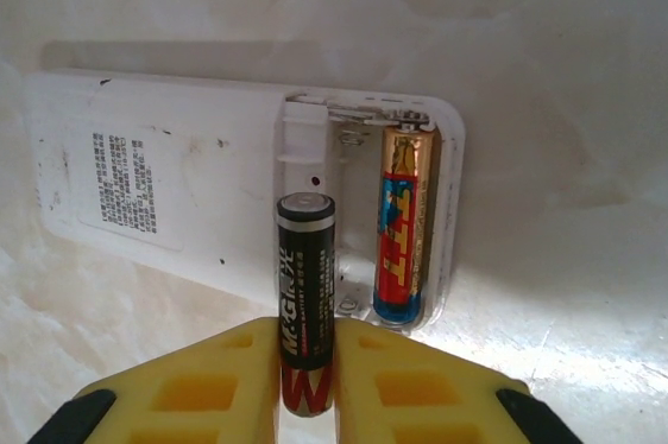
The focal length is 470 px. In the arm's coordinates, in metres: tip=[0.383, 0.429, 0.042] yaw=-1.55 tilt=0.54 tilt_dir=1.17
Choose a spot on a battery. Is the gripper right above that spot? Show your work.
Battery: at (304, 279)
Spot straight below the gripper: (307, 340)
Gap right in the image ≈ 0.003 m
Gap up in the image ≈ 0.018 m
Image right, in the arm's axes = (cos(yaw), sin(yaw)) = (cos(-1.55), sin(-1.55)) = (0.021, -1.000)
Image up, in the arm's axes = (-sin(yaw), cos(yaw)) = (1.000, 0.021)
Move = gap right × image right + gap up × image up = 0.003 × (0.021, -1.000) + 0.018 × (1.000, 0.021) = (0.018, -0.003) m
New position = tip + move = (0.383, 0.429) + (0.018, -0.003) = (0.401, 0.426) m
Distance to move = √(0.018² + (-0.003)²) = 0.018 m
Lined up (within 0.02 m)? 0.018 < 0.02, so yes
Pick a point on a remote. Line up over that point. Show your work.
Remote: at (162, 185)
Spot straight below the gripper: (307, 340)
Gap right in the image ≈ -0.047 m
Gap up in the image ≈ 0.023 m
Image right, in the arm's axes = (cos(yaw), sin(yaw)) = (cos(-1.55), sin(-1.55)) = (0.021, -1.000)
Image up, in the arm's axes = (-sin(yaw), cos(yaw)) = (1.000, 0.021)
Move = gap right × image right + gap up × image up = -0.047 × (0.021, -1.000) + 0.023 × (1.000, 0.021) = (0.022, 0.047) m
New position = tip + move = (0.383, 0.429) + (0.022, 0.047) = (0.405, 0.476) m
Distance to move = √(0.022² + 0.047²) = 0.052 m
Lined up already (within 0.02 m)? 0.052 ≥ 0.02, so no
